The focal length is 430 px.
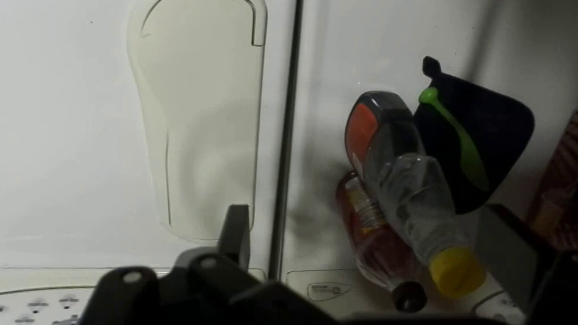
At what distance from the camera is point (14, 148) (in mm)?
484

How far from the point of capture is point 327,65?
1.559ft

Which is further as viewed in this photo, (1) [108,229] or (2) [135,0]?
(1) [108,229]

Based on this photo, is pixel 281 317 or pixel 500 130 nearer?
pixel 281 317

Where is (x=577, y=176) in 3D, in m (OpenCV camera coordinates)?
(0.307, 0.015, 0.460)

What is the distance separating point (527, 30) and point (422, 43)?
0.370 ft

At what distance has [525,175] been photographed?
0.56m

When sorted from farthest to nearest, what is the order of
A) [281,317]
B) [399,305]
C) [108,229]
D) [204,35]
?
[108,229] → [204,35] → [399,305] → [281,317]

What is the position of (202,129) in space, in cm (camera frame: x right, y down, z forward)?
(-9.9, -3.8, 49.1)

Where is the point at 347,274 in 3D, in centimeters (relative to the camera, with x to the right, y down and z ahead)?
(8.5, 16.4, 62.4)

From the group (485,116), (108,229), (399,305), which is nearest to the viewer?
(399,305)

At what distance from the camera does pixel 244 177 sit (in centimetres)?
52.7

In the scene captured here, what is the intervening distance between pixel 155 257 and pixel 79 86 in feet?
0.82

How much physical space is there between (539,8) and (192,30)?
0.36m

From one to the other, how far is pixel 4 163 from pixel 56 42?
167 mm

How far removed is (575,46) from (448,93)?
146 mm

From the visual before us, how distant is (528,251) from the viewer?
12.7 centimetres

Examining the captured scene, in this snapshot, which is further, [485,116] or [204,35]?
[485,116]

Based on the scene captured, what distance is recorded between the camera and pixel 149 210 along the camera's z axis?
540 millimetres

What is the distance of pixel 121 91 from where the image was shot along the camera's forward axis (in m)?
0.46

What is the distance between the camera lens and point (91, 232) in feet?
1.81

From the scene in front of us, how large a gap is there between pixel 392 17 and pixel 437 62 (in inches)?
2.89

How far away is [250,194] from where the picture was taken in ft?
1.77
